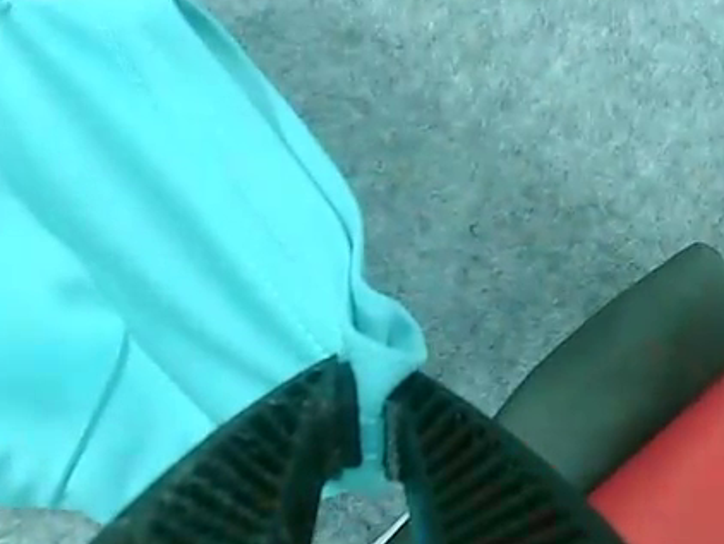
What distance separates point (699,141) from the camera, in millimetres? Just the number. 222
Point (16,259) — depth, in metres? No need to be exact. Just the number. 0.19
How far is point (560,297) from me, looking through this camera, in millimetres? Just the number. 228
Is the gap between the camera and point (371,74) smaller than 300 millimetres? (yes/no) yes
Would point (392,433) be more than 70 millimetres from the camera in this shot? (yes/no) yes
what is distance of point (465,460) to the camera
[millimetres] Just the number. 107
